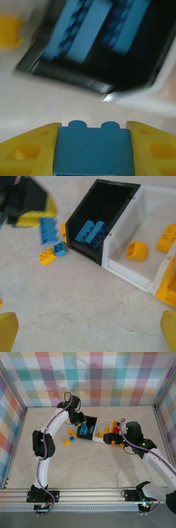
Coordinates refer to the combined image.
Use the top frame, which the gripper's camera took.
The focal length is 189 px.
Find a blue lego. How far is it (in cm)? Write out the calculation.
Position in the image: (94, 151)
Edges: (55, 148), (131, 148)
Span in pixels = 131 - 55 = 76 px
Actual span ≈ 2.8 cm
Distance from the camera = focal length × actual span / span in pixels = 189 × 2.8 / 76 = 7.0 cm
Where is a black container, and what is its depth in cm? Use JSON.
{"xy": [61, 75], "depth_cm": 18.4}
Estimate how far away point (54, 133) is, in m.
0.078
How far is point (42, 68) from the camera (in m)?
0.173
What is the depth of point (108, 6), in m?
0.187
